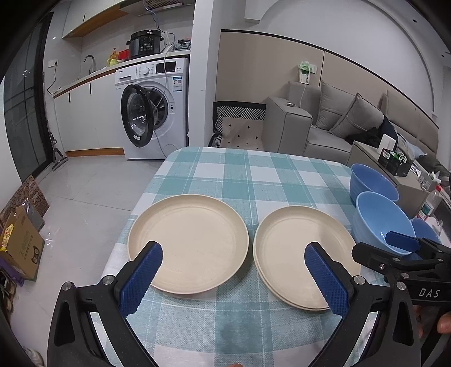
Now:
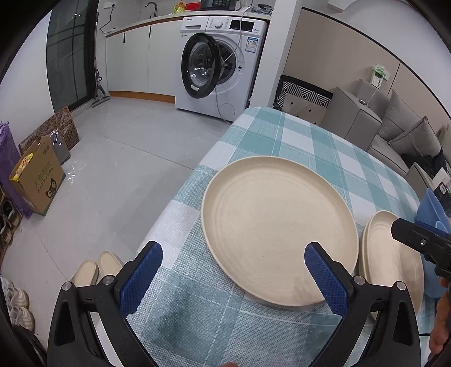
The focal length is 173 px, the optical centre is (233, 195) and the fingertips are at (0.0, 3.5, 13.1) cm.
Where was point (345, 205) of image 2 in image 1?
[238, 216]
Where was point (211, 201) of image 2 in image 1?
[135, 239]
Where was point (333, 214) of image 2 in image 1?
[229, 225]
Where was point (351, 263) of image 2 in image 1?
[240, 258]
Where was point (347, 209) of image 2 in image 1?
[239, 217]
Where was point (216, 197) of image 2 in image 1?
[138, 235]
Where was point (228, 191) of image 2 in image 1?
[147, 229]
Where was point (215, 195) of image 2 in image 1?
[138, 234]
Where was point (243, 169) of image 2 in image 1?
[156, 211]
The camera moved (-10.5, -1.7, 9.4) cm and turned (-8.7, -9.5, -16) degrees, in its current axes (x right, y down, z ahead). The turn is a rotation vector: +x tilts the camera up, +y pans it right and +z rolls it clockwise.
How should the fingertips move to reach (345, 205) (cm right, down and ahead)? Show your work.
In image 1: (238, 216)
Lens distortion: too large to triangulate
Depth ~ 20.9 cm
Right of the camera ~ 15.9 cm
Down from the camera ~ 1.4 cm
Offset = (right, down, depth) - fingertips = (15.9, 1.4, 20.9) - (0.0, 3.5, 13.1) = (15.9, -2.1, 7.8) cm
Between the fingers? no
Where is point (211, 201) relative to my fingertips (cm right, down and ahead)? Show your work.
In image 1: (135, 239)
Lens distortion: too large to triangulate
Depth ~ 19.2 cm
Right of the camera = (x - centre x) * depth / focal length = (211 - 233) * 19.2 / 173 = -2.4 cm
Down from the camera = (y - centre y) * depth / focal length = (201 - 195) * 19.2 / 173 = 0.7 cm
Offset = (right, down, depth) - fingertips = (-2.4, 0.7, 19.2) - (0.0, 3.5, 13.1) = (-2.4, -2.8, 6.1) cm
Between the fingers? no
